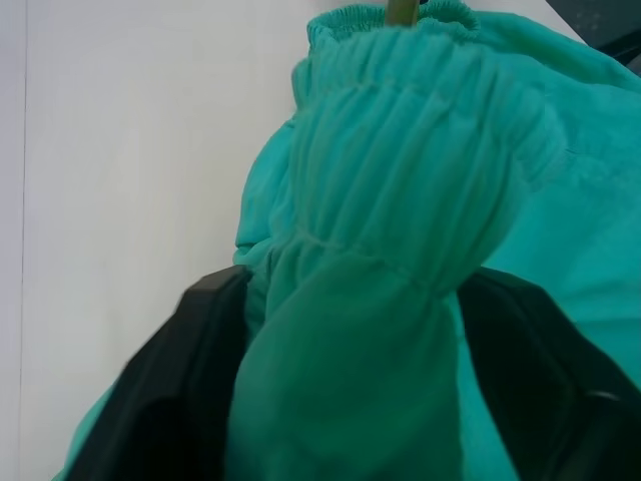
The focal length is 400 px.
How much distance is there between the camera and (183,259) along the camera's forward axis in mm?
220

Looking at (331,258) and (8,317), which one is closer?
(331,258)

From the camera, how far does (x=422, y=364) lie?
0.229 feet

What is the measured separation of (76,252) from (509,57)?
0.922 ft

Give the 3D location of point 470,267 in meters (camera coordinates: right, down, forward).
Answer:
(0.029, 0.005, 0.078)

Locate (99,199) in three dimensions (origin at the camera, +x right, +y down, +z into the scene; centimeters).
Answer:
(-14.6, -2.8, 25.9)

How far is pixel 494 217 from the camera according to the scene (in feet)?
0.242

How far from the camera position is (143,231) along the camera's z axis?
0.777ft

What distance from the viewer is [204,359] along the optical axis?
0.202 ft

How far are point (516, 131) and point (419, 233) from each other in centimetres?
2.8

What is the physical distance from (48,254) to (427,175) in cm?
26.9

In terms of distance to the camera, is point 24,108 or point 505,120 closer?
point 505,120

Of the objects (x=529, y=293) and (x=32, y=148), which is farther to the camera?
(x=32, y=148)

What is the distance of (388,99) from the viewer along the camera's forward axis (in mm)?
73

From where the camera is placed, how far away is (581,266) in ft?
0.545

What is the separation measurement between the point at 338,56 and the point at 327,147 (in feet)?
0.069

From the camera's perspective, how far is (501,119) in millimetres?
71

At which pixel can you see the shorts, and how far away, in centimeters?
(401, 199), 6.9 centimeters
